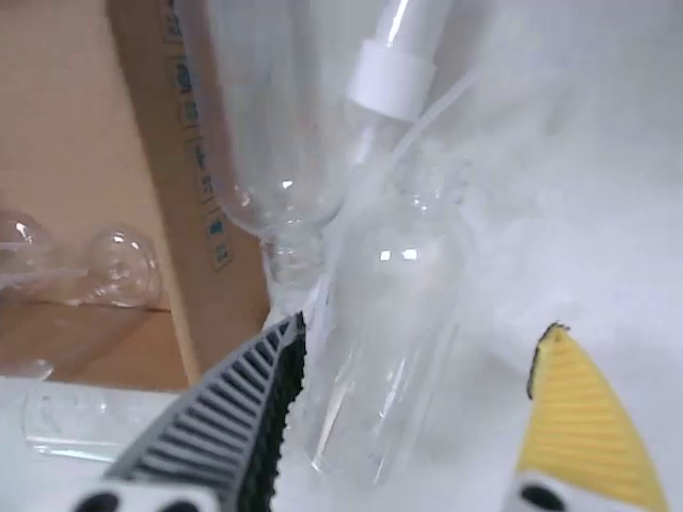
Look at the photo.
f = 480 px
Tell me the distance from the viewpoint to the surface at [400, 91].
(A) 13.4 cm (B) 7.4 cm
A
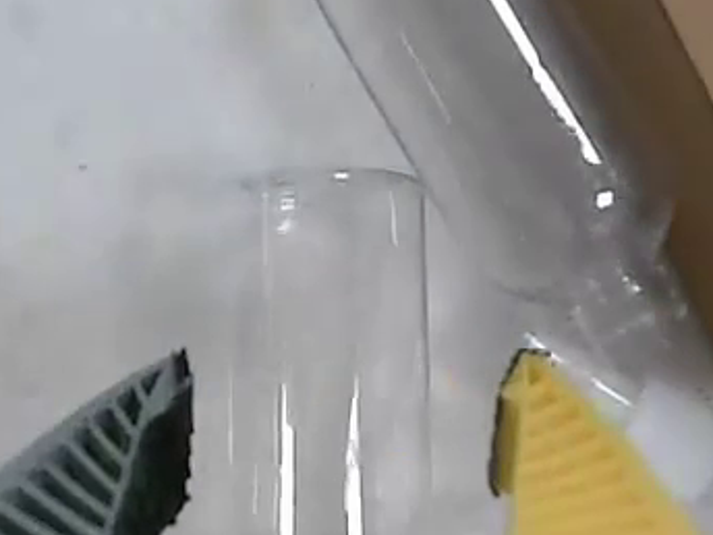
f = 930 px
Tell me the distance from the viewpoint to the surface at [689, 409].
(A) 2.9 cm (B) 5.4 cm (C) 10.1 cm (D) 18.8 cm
D
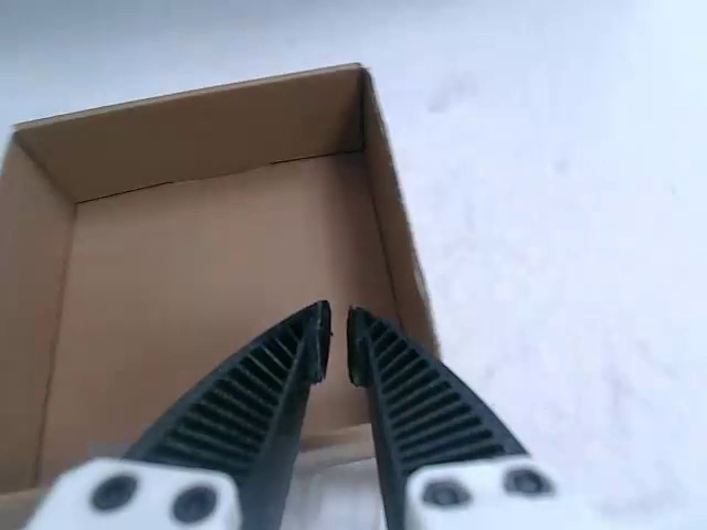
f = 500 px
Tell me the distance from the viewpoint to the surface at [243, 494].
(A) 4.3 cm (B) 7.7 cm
B
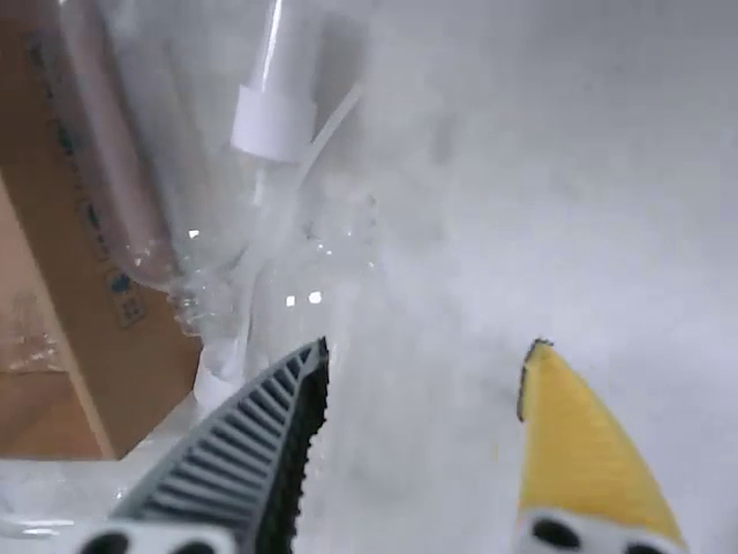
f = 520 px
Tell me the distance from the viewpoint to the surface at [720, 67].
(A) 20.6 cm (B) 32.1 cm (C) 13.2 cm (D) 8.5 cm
C
